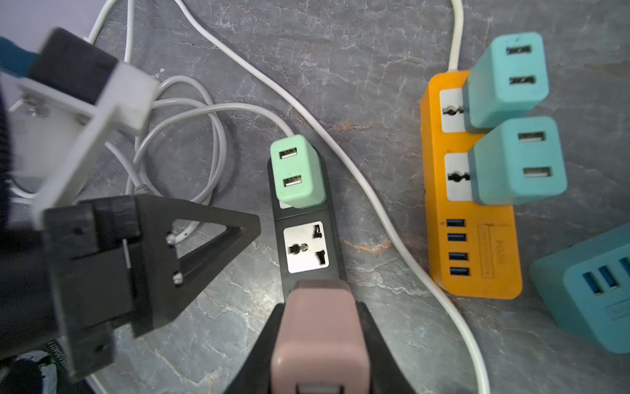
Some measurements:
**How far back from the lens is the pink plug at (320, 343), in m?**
Approx. 0.058 metres

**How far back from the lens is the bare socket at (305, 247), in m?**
Approx. 0.180 metres

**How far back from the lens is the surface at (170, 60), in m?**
Approx. 0.293 metres

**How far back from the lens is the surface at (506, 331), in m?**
Approx. 0.167 metres

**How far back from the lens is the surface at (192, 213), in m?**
Approx. 0.134 metres

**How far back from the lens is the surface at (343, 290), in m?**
Approx. 0.087 metres

